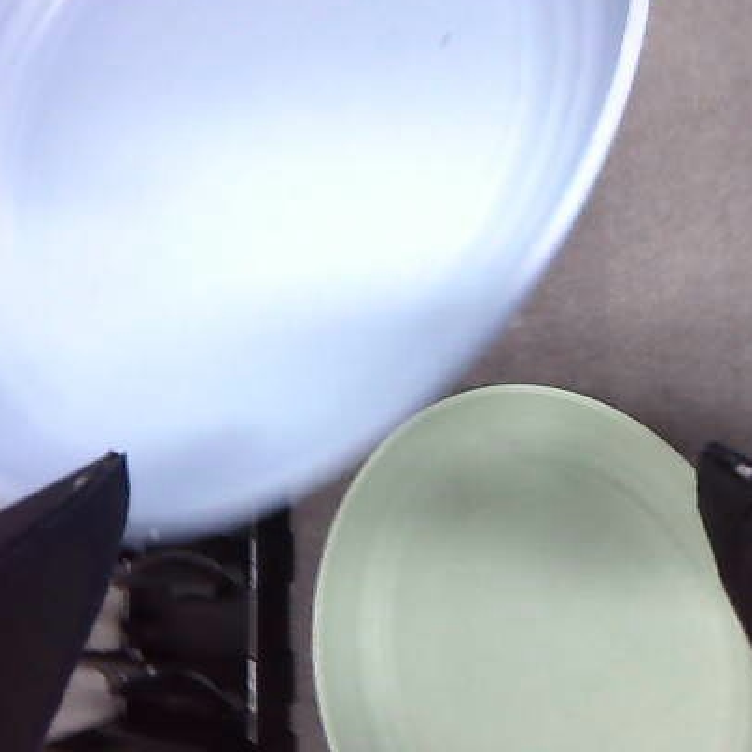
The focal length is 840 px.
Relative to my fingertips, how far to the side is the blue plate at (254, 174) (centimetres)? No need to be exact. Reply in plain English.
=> Taken left-right from the claw, the blue plate at (254, 174) is located 4 centimetres to the left.
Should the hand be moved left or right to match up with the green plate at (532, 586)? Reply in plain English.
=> To center on the green plate at (532, 586), the arm must translate right.
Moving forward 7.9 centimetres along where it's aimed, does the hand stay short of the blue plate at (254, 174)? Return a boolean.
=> true
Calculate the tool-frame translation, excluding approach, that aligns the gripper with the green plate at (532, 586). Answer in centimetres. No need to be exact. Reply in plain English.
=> To line the gripper up with the green plate at (532, 586) in its own frame, it should move 5 centimetres to the right and 15 centimetres down.
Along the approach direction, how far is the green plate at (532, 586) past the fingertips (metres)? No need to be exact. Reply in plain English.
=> To be level with the green plate at (532, 586), the gripper must still advance 0.16 metres.
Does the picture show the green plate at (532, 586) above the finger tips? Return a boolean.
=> False.
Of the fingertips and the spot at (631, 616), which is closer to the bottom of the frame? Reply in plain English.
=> The spot at (631, 616) is nearer the bottom of the frame than the fingertips.
